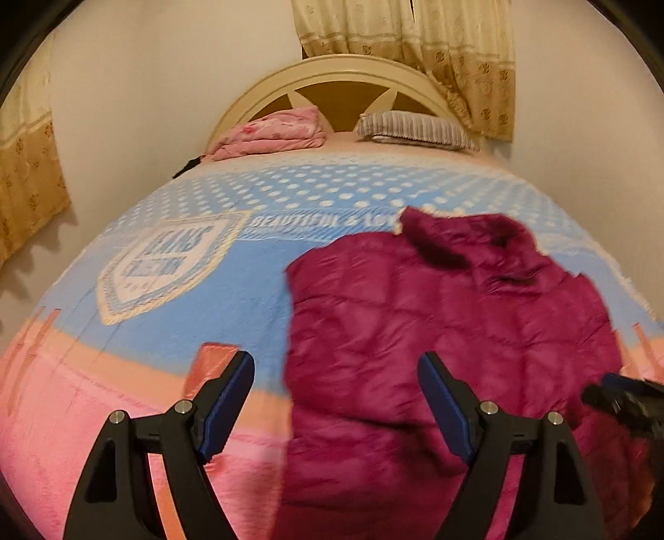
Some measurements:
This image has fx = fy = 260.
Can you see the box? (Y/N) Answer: N
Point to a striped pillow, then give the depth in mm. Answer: column 415, row 129, 1054 millimetres
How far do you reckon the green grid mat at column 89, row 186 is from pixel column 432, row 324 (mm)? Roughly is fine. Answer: I don't see any green grid mat in this image.
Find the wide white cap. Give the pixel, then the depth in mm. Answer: I can't see the wide white cap here.
